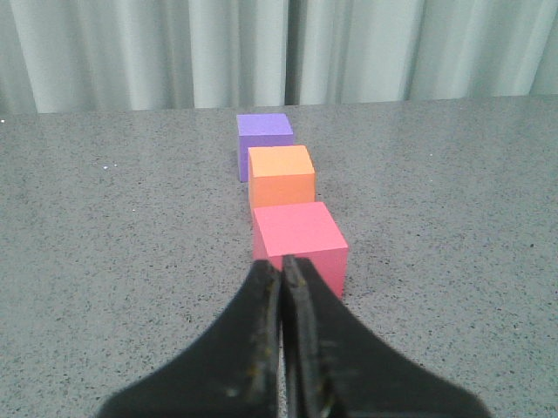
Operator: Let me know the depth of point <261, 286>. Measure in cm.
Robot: Maybe 10.1 cm.
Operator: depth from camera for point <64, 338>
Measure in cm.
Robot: That's 30.9 cm.
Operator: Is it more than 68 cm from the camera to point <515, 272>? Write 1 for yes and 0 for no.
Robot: 0
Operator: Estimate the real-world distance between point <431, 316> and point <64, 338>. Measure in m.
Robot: 0.274 m or so.
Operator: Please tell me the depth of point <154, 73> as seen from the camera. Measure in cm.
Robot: Around 66.3 cm.
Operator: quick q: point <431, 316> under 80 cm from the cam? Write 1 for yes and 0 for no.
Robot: 1
